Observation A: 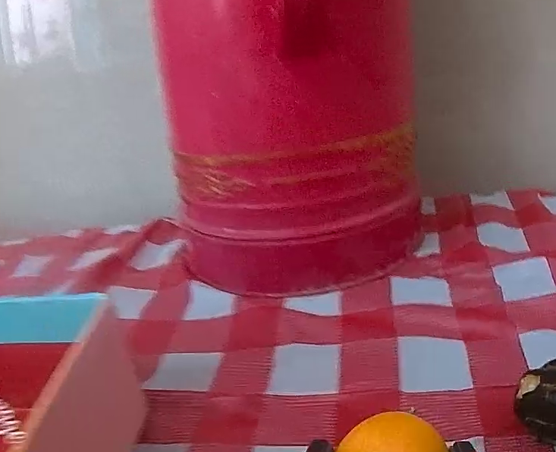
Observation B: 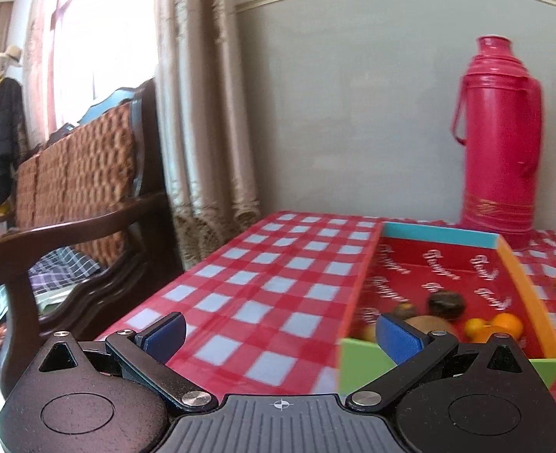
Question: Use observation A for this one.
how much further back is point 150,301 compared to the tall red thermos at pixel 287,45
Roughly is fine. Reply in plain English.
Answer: From the camera, point 150,301 is more distant than the tall red thermos at pixel 287,45 by 7 cm.

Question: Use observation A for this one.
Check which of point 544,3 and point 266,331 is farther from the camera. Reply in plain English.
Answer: Of point 544,3 and point 266,331, the more remote from the camera is point 544,3.

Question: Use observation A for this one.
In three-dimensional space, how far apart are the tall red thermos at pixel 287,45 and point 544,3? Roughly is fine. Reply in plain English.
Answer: The Euclidean distance from the tall red thermos at pixel 287,45 to point 544,3 measures 23 cm.

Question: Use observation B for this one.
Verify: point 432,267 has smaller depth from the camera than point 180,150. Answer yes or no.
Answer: Yes

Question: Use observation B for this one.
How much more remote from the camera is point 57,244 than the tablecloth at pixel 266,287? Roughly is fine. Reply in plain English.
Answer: The camera's distance to point 57,244 is greater than its distance to the tablecloth at pixel 266,287 by 8 cm.

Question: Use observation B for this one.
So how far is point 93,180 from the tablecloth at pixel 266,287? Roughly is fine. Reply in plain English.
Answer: The actual distance between point 93,180 and the tablecloth at pixel 266,287 is close to 74 cm.

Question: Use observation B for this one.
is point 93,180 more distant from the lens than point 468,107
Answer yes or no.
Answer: Yes

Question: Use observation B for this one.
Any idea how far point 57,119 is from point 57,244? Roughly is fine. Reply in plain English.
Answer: Measured point to point, point 57,119 and point 57,244 are 148 cm apart.

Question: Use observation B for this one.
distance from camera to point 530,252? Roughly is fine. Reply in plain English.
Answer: Seen from the camera, point 530,252 lies at a depth of 35 cm.

